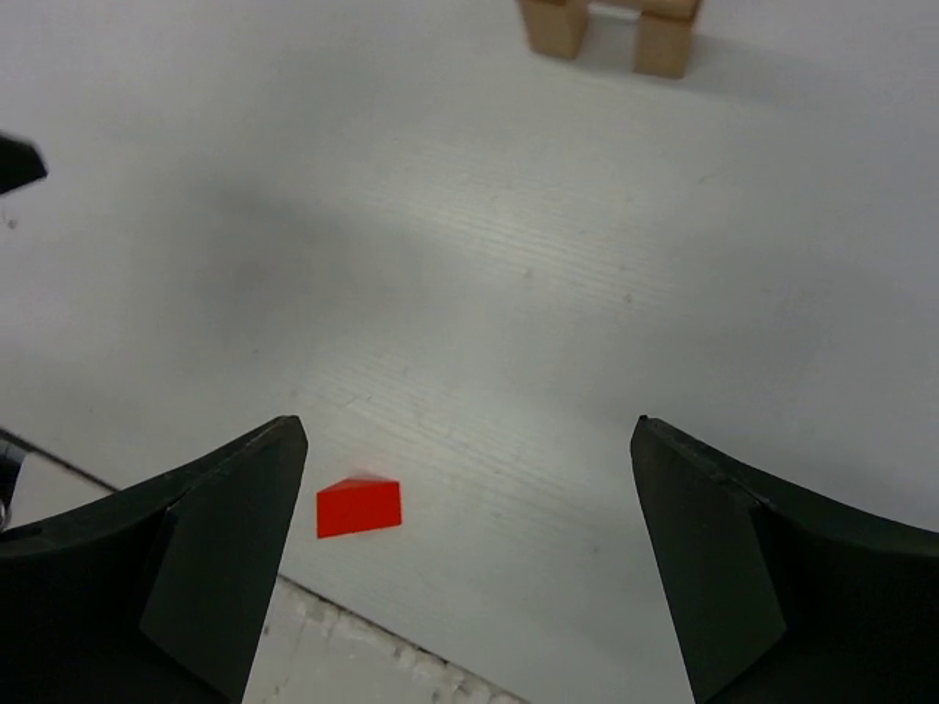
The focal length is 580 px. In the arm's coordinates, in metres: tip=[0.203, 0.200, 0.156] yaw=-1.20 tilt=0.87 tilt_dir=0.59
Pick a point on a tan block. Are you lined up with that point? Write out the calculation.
Tan block: pixel (555, 22)
Going straight down, the gripper lands at: (543, 385)
Error right in the image ≈ 0.010 m
Error up in the image ≈ 0.173 m
Image right, in the arm's axes = (cos(yaw), sin(yaw)) = (cos(-1.20), sin(-1.20)) = (0.362, -0.932)
Image up, in the arm's axes = (-sin(yaw), cos(yaw)) = (0.932, 0.362)
Move = error right * image right + error up * image up = 0.010 * (0.362, -0.932) + 0.173 * (0.932, 0.362) = (0.165, 0.053) m
Target = tip + move = (0.203, 0.200) + (0.165, 0.053) = (0.368, 0.253) m
Distance to move = sqrt(0.165^2 + 0.053^2) = 0.173 m
Lined up (within 0.02 m)? 0.173 >= 0.02, so no
